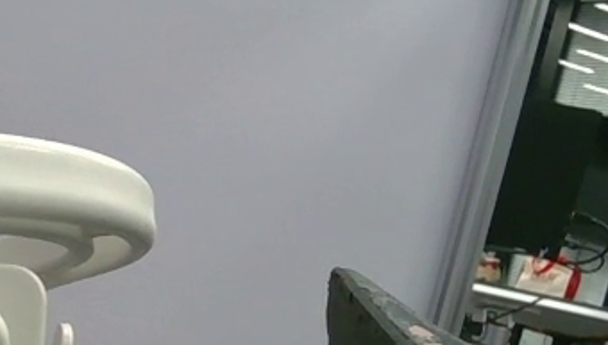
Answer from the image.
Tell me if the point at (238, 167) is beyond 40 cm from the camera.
yes
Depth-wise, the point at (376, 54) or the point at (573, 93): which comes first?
the point at (376, 54)
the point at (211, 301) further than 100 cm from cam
no
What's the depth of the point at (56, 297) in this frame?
approx. 74.0 cm
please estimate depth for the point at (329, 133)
approx. 87.6 cm
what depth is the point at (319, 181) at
approx. 87.9 cm
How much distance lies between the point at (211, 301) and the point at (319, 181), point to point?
approx. 17.9 cm
